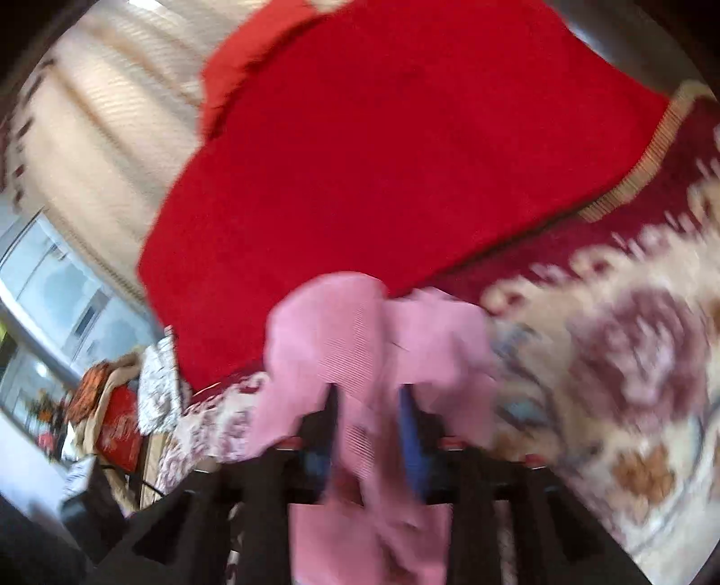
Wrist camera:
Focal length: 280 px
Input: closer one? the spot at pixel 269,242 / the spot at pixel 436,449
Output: The spot at pixel 436,449.
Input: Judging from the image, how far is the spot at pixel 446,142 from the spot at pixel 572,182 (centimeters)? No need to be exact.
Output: About 17 centimetres.
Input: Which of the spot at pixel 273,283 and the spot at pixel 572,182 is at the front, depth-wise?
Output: The spot at pixel 572,182.
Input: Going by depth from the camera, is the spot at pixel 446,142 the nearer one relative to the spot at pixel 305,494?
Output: No.
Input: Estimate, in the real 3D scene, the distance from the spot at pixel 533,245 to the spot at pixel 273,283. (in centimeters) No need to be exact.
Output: About 43 centimetres.
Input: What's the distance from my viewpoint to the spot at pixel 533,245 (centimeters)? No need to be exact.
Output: About 27 centimetres.
